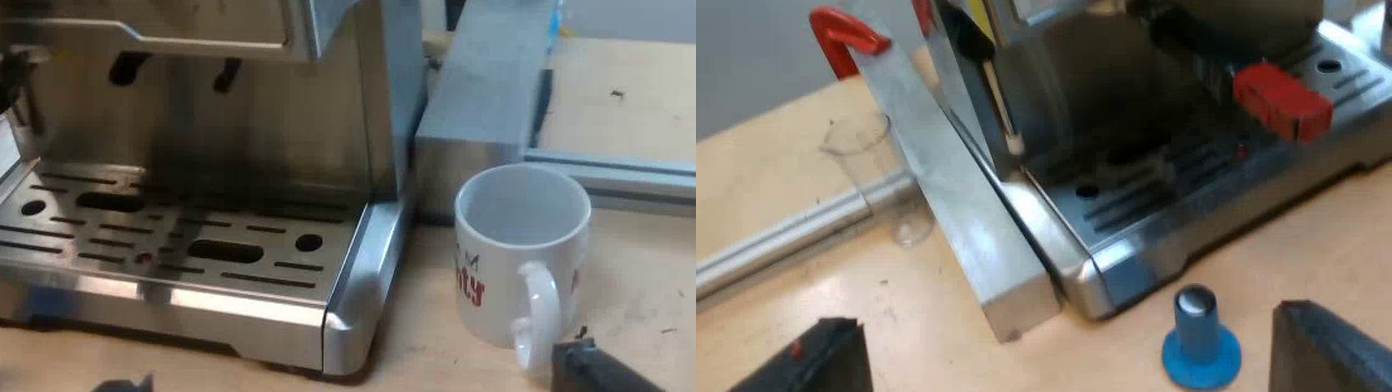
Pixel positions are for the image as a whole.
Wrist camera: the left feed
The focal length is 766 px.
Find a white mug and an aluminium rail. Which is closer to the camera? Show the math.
White mug: at (520, 258), depth ≈ 45.1 cm
Aluminium rail: at (636, 175), depth ≈ 58.4 cm
Depths: 45.1 < 58.4
Answer: white mug
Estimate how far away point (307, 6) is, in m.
0.352
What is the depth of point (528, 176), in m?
0.503
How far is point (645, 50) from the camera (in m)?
0.776
